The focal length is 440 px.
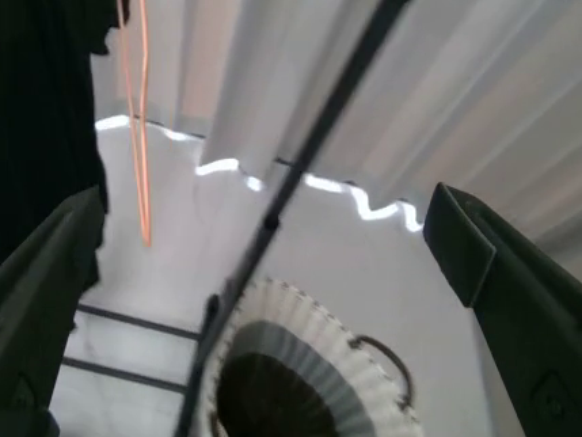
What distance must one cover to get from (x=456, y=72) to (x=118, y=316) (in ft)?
3.541

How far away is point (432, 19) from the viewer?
3.438ft

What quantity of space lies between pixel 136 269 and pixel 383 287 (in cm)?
77.8

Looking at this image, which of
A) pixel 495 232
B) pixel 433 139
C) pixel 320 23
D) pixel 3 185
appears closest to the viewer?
pixel 495 232

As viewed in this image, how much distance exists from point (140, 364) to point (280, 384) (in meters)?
0.359

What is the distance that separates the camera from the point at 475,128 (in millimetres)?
1294

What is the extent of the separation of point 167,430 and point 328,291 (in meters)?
0.614

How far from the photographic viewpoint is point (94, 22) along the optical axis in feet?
1.672

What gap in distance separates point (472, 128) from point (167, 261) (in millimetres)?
945

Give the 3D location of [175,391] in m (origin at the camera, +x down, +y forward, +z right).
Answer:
(0.437, 1.091, -0.292)

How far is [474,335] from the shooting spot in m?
1.494

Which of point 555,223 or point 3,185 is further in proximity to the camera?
point 555,223

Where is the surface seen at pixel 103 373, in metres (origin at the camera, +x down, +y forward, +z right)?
(0.389, 1.054, -0.467)

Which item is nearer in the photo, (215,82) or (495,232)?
(495,232)

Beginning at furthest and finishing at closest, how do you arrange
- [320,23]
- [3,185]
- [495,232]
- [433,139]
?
[433,139], [320,23], [3,185], [495,232]

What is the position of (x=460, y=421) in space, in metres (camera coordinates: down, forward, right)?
(0.573, 1.324, 0.473)

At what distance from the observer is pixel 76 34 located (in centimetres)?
48.1

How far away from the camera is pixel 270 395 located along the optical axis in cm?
108.5

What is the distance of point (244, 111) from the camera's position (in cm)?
129.2

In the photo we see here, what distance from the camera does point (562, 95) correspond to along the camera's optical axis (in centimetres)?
116.1

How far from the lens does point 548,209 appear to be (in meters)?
1.515

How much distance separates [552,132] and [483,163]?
191 mm
